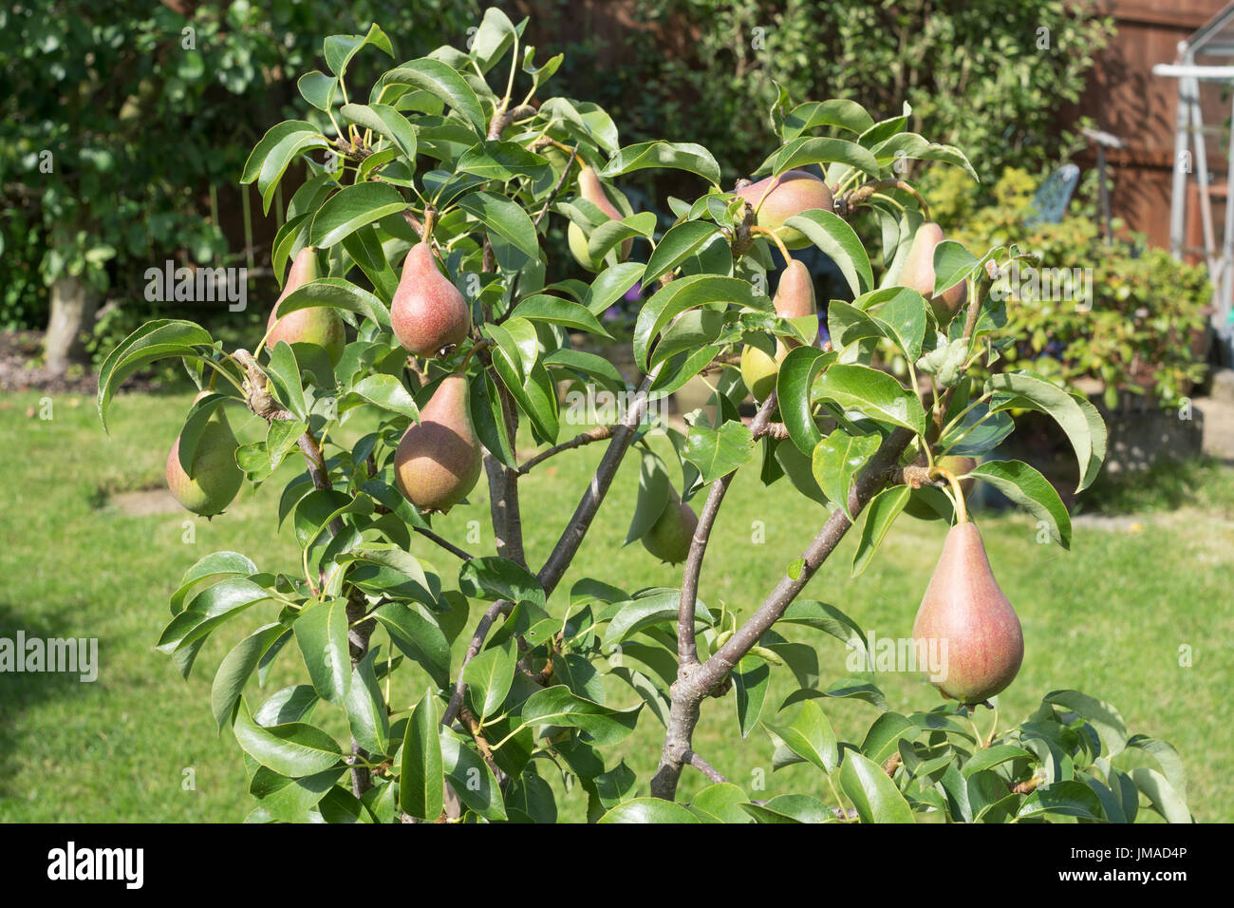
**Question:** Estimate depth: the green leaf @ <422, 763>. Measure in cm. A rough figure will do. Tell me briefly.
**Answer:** From the viewpoint of this photo, the green leaf @ <422, 763> is 100 centimetres away.

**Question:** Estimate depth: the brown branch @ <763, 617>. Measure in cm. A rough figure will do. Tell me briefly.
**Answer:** From the viewpoint of this photo, the brown branch @ <763, 617> is 107 centimetres away.

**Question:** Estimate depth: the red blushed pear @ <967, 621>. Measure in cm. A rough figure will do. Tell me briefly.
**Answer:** From the viewpoint of this photo, the red blushed pear @ <967, 621> is 95 centimetres away.

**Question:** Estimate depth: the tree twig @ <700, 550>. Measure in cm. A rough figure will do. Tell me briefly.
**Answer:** From the viewpoint of this photo, the tree twig @ <700, 550> is 114 centimetres away.

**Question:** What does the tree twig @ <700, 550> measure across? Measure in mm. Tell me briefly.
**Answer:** The tree twig @ <700, 550> has a width of 11 millimetres.

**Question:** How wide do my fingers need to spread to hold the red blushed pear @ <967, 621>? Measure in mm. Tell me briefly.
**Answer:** Edge to edge, the red blushed pear @ <967, 621> spans 58 millimetres.

